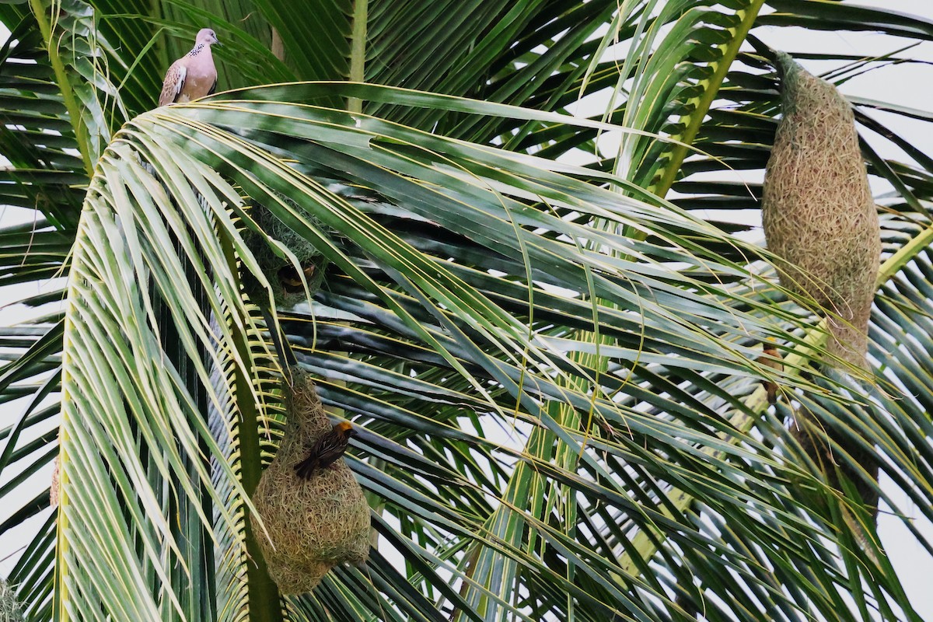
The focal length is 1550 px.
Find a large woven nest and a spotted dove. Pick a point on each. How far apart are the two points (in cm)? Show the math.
Large woven nest: pixel (825, 242), depth ≈ 317.0 cm
Spotted dove: pixel (191, 73), depth ≈ 305.0 cm
Offset across the image ≈ 131.3 cm
Depth offset = 317.0 - 305.0 = 12.0 cm
Distance = √(offset across the image² + depth offset²) = √(131.3² + 12.0²) = 131.8 cm
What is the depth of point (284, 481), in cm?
277.0
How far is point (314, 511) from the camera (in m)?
2.742
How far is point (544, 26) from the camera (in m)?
3.667
